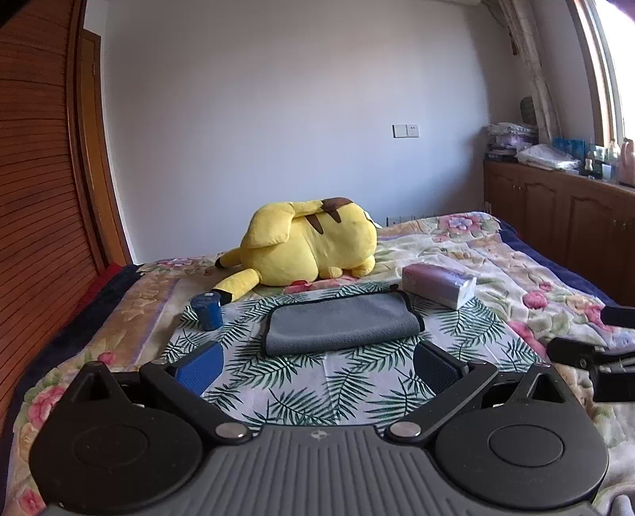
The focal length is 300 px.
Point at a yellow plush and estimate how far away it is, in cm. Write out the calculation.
Pixel: (310, 248)
Edge pixels: (281, 202), (297, 283)
Apparent size = sqrt((297 - 281)^2 + (283 - 202)^2) = 83 px
Actual size: about 23.1 cm
Distance = focal length * actual size / apparent size = 300 * 23.1 / 83 = 83.5 cm
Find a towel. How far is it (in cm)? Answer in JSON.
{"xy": [341, 326], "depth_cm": 56.1}
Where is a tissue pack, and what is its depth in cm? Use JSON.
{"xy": [439, 284], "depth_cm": 59.7}
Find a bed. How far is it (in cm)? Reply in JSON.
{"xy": [496, 254], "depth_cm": 85.2}
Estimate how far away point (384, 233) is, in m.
1.097
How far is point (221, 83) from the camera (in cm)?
145.2
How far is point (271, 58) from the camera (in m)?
1.418
